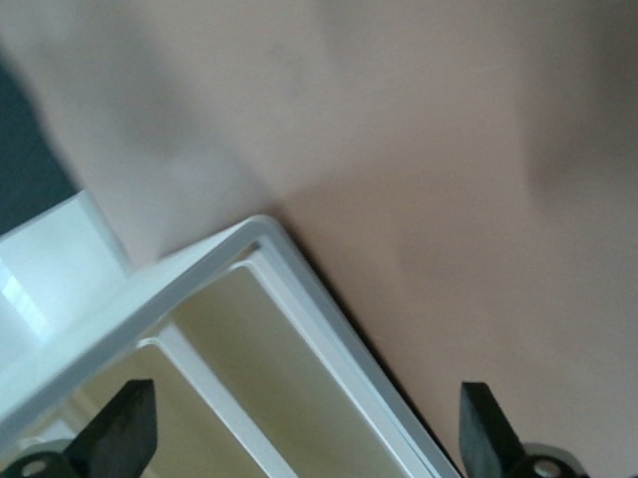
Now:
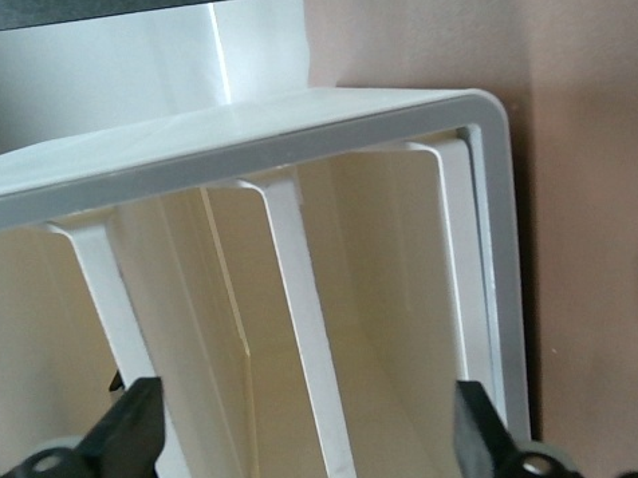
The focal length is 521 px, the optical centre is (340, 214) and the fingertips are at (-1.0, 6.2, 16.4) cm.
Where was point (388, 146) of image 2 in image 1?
[215, 276]
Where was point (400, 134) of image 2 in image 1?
[219, 264]
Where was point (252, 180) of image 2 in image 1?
[146, 335]
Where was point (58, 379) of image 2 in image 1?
out of view
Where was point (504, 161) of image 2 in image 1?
[292, 248]
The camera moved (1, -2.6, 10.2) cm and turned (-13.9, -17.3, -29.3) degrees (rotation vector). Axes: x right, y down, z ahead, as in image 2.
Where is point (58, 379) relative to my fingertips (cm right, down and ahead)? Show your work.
Same point in image 1: out of view, so can't triangulate
Estimated depth ≈ 25.1 cm
Right of the camera ≈ -13.8 cm
Down from the camera ≈ 8.0 cm
Offset = (right, down, depth) − fingertips = (-13.8, 8.0, 25.1) − (-1.0, 6.2, 16.4) = (-12.8, 1.8, 8.7) cm
Between the fingers? no
